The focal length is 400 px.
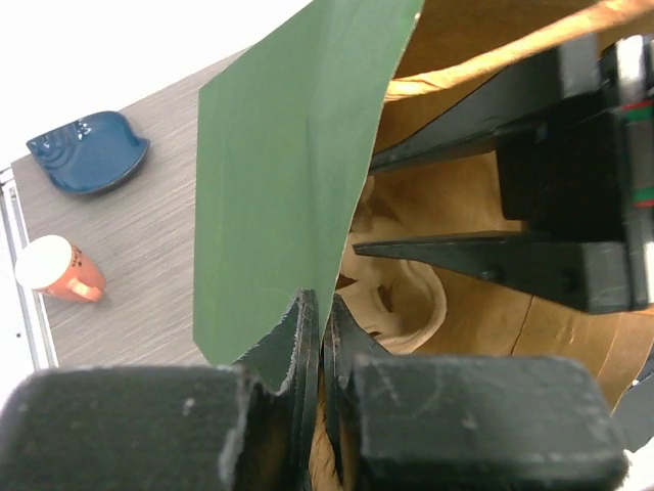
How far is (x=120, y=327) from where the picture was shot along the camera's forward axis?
1.700ft

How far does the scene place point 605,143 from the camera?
0.12 m

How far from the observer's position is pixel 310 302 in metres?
0.13

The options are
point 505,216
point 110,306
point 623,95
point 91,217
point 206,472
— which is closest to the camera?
point 206,472

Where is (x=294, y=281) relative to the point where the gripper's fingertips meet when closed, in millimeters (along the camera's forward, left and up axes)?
(5, 9, 5)

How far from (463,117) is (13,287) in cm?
68.7

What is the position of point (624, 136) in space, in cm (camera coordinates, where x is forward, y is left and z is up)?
(11.5, -8.6, 3.2)

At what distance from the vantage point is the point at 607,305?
11.9 cm

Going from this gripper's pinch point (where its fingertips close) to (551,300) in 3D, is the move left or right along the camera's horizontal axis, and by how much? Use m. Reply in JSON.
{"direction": "right", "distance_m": 0.079}

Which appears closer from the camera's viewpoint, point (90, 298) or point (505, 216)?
point (505, 216)

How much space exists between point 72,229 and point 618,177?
0.67 m

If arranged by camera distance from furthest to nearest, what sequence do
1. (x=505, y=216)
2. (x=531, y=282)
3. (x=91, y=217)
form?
1. (x=91, y=217)
2. (x=505, y=216)
3. (x=531, y=282)

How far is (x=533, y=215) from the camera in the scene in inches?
6.80

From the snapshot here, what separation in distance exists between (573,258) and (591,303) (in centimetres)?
1.4

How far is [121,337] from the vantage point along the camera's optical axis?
1.683ft

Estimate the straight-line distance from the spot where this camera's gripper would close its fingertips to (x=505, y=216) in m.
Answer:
0.11

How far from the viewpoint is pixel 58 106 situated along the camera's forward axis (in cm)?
67.5

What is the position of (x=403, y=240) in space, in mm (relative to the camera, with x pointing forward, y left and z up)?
(190, -35, 3)

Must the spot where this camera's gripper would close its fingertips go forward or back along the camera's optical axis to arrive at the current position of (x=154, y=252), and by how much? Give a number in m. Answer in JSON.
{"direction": "forward", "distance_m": 0.413}

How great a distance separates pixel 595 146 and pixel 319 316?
10.1cm

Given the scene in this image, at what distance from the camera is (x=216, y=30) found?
71.0 cm

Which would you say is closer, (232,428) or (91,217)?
(232,428)

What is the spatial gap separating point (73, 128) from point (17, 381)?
390 mm

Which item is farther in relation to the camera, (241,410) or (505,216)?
(505,216)

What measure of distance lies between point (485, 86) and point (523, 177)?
48 millimetres

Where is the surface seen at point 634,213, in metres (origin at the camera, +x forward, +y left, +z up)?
(0.116, -0.089, 0.010)

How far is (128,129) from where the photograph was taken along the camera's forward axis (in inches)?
25.31
